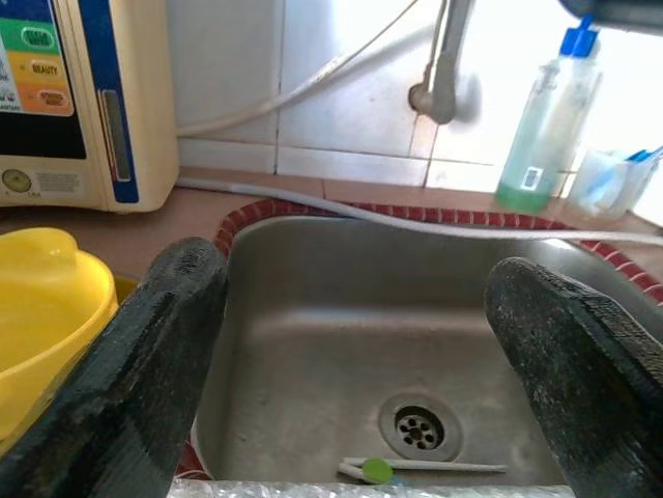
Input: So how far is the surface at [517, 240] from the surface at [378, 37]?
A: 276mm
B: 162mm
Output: A
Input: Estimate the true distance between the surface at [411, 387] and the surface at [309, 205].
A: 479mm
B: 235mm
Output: B
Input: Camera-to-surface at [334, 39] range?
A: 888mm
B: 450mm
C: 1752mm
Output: B
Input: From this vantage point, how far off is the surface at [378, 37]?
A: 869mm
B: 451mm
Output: B
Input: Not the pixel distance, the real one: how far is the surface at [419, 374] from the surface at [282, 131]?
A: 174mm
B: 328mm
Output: B
